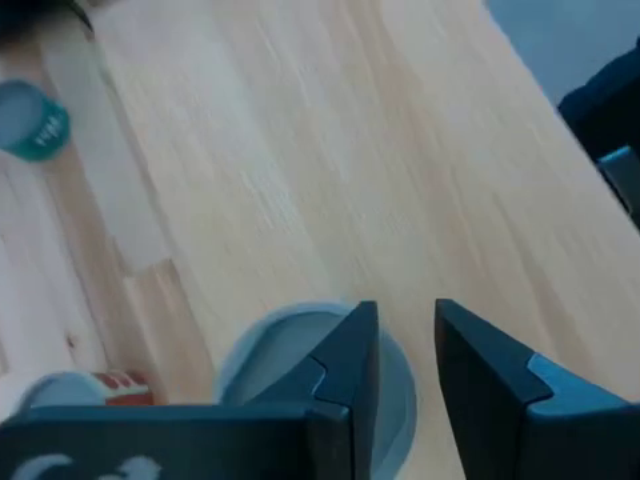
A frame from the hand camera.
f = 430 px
Q1. what's the in-plane offset to the green can near (22, 122) from the tool tip's line
A1. 30.7 centimetres left and 2.9 centimetres up.

Q2. How far should I advance the hand so its fingertips are level with the green can near (22, 122)?
A2. 28.3 centimetres.

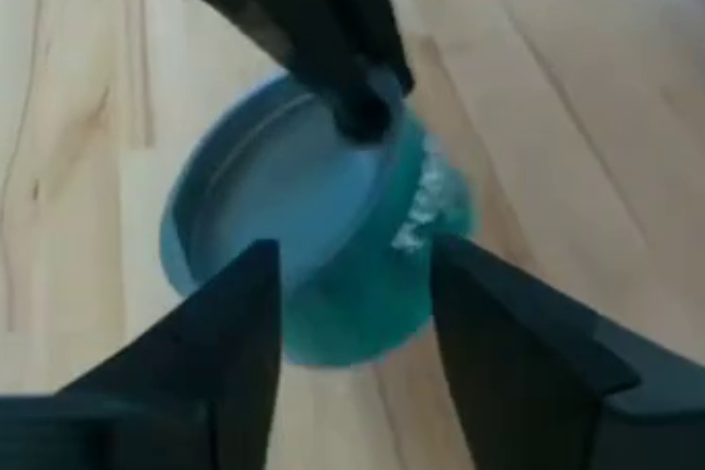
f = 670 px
Q3. How far should I advance the hand so its fingertips are level with the green-labelled can near (295, 186)?
A3. 6.5 centimetres.

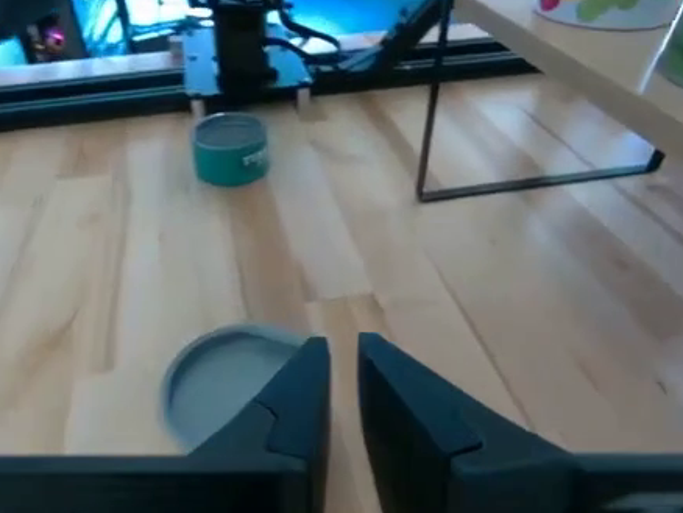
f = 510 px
Q4. How far should I advance the hand so its fingertips are level with the green-labelled can near (231, 133)?
A4. 32.8 centimetres.

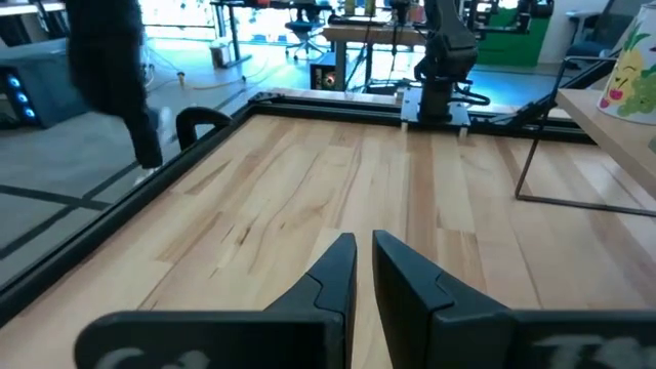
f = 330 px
Q5. How far should I advance the hand so its fingertips are level with the can near (627, 103)?
A5. 19.4 centimetres.

